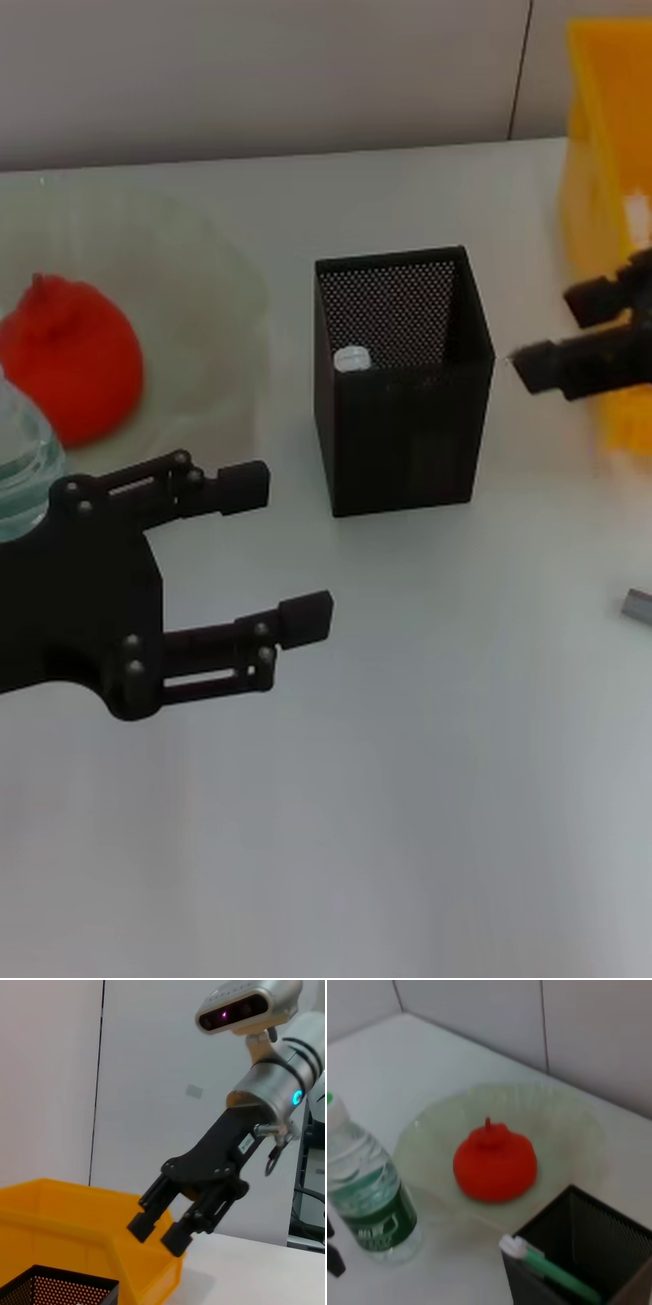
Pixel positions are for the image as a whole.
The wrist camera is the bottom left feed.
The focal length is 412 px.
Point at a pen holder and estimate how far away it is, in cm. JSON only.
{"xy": [47, 1288], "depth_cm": 32.2}
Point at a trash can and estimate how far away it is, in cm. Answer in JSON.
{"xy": [54, 1211], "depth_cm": 54.7}
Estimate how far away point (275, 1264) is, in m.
0.653
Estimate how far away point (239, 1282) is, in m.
0.576
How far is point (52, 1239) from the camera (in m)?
0.405
